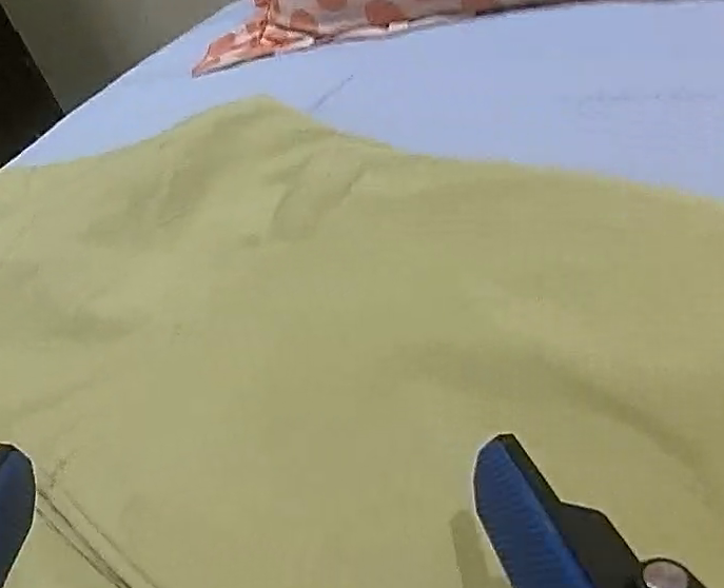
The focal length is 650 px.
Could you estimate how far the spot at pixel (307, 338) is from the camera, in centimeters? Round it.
That's 22 centimeters.
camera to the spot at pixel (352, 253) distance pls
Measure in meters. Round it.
It's roughly 0.25 meters from the lens.
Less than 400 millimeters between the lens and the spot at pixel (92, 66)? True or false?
false
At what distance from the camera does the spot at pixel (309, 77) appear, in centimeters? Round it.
Depth: 42 centimeters.
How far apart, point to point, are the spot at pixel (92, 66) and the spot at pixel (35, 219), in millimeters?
Somewhere around 738 millimeters.
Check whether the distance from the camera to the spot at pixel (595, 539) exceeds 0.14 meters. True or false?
false
